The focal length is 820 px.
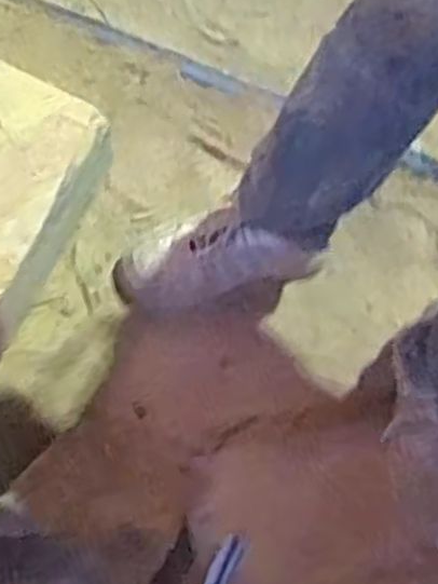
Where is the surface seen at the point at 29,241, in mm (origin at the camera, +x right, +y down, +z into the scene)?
(-201, -54, 848)

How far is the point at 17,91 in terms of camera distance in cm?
91.9

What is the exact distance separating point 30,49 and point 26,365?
453mm

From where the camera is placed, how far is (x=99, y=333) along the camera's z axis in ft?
3.28

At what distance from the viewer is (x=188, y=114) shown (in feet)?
3.72

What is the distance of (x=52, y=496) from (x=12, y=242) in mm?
280

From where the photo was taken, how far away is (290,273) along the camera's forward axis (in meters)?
1.09

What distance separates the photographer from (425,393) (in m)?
0.88

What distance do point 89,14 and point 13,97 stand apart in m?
0.31

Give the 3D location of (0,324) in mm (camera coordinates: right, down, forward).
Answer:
(-232, 34, 845)

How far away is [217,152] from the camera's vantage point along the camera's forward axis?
44.20 inches

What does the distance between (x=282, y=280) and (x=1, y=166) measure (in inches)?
15.72

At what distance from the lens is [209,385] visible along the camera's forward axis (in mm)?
1005

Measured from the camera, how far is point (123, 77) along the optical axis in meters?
1.13

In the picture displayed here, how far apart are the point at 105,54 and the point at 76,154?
286 millimetres

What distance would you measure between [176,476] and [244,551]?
4.39 inches

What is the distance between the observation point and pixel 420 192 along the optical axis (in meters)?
1.14

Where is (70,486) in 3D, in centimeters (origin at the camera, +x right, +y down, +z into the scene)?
(-16.5, 21.6, 89.5)
